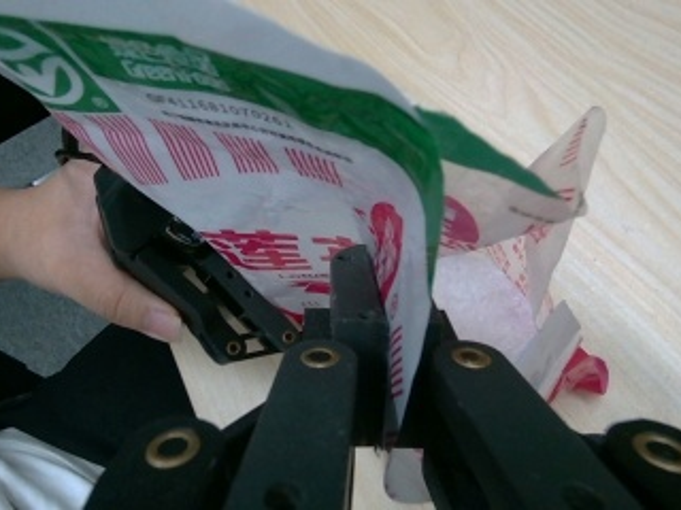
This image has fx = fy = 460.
Query: Can you tell how far the spot at (94, 194) is from the camera in m? Leave out the unit.
Result: 0.196
Query: Based on this photo, what's the distance between the spot at (324, 428) and the spot at (660, 341) in m? Leave out the unit.
Result: 0.208
Query: Between the spot at (639, 124) and the spot at (567, 292), what's the distance in m? Leave out the unit.
Result: 0.106
Query: How far away from the viewer does the spot at (639, 124) sit in m? Leave out the unit.
Result: 0.251
Query: At what distance from the camera does the spot at (324, 428) appear in m? Leave out the unit.
Result: 0.057
Query: How far is it from the spot at (94, 194) over to the spot at (156, 262) in m? Leave out the unit.
Result: 0.051
Query: i need the depth for the spot at (156, 262)
I need it in m. Leave out the unit.
Result: 0.174
